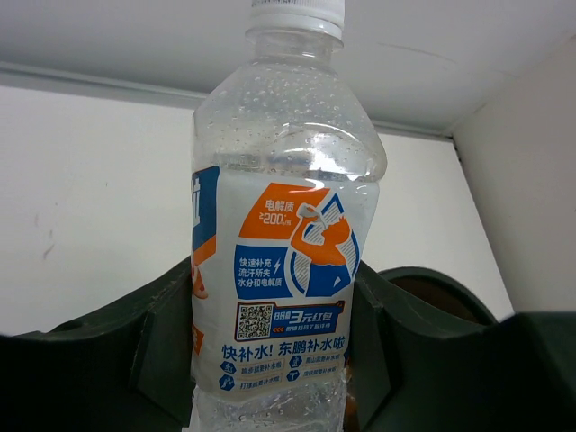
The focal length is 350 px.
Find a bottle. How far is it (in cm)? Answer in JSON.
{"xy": [289, 157], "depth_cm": 9.8}
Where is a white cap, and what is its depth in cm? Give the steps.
Pixel: (317, 15)
Edges: (251, 12), (342, 20)
Span in the image = √((342 − 251)² + (20 − 12)²) = 91 px
Physical span ≈ 2.9 cm
Depth = focal length × physical span / span in the image = 350 × 2.9 / 91 = 11.2 cm
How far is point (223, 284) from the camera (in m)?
0.098
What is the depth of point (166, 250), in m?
0.438
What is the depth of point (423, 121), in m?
0.780
